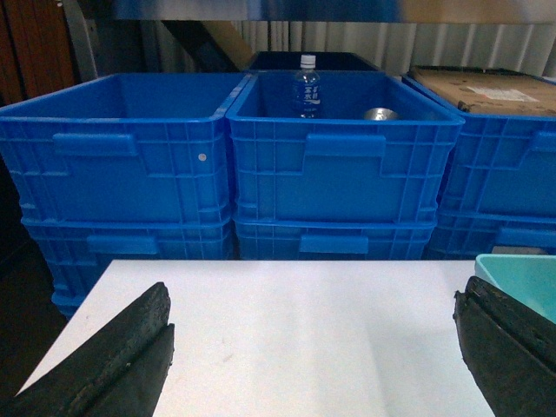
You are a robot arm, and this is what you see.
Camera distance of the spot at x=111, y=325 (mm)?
The spot at x=111, y=325 appears at a camera distance of 82 millimeters.
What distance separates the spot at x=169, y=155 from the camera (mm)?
The estimated depth of the spot at x=169, y=155 from the camera is 457 millimeters.
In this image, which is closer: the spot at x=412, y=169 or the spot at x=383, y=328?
Of the spot at x=383, y=328 and the spot at x=412, y=169, the one nearer the lens is the spot at x=383, y=328.
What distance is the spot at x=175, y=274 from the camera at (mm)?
Looking through the camera, the spot at x=175, y=274 is about 505 millimeters away.
